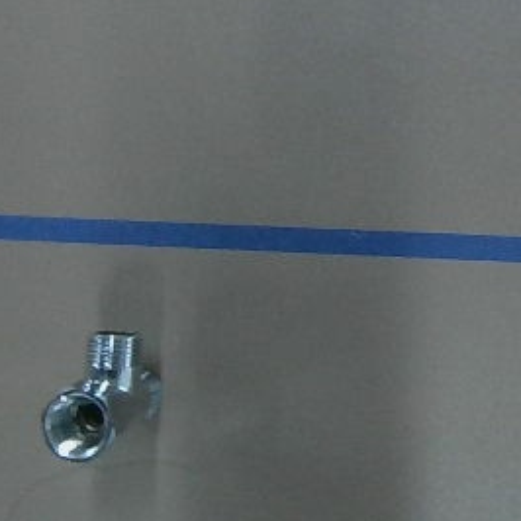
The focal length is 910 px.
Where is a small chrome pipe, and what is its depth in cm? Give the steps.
Position in the image: (89, 414)
Edge pixels: (43, 433), (142, 362)
Apparent span = √((142 - 43)² + (433 - 362)²) = 122 px
Physical span ≈ 4.6 cm
Depth = focal length · physical span / apparent span = 910 · 4.6 / 122 = 34.3 cm
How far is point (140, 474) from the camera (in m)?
0.361
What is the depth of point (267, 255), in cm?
36.2
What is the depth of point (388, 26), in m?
0.364
